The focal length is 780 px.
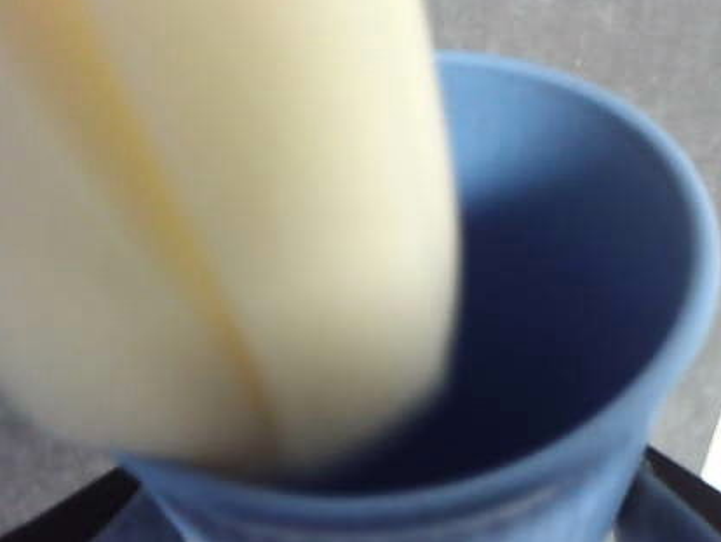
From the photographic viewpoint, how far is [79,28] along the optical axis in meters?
0.111

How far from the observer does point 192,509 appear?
8.0 centimetres

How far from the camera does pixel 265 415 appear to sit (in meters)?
0.129

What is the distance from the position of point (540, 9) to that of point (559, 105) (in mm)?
196

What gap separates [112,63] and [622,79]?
0.938 ft

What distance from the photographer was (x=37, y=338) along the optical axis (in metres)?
0.148

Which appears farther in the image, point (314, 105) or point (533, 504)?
point (314, 105)

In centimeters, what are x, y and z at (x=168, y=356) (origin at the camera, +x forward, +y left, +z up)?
(12.4, 3.0, -1.3)

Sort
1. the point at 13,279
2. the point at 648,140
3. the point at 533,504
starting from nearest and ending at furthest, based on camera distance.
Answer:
1. the point at 533,504
2. the point at 648,140
3. the point at 13,279

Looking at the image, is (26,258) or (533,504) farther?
(26,258)

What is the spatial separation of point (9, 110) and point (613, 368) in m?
0.098

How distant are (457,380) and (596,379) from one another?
1.45 inches

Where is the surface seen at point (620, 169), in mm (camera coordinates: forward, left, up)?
(101, -34, 13)

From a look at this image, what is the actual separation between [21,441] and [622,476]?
14.5 centimetres

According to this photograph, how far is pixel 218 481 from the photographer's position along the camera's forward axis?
0.243ft

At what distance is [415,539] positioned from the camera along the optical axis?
0.073 metres

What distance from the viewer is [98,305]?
0.128m

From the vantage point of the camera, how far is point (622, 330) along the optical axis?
0.357 ft

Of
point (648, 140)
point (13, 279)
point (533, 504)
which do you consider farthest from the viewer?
point (13, 279)

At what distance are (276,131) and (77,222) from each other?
3.5 centimetres

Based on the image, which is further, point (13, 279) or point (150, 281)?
point (13, 279)

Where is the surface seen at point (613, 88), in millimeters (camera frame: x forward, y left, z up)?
(344, -111, 80)

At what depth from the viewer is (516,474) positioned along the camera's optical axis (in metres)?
0.070
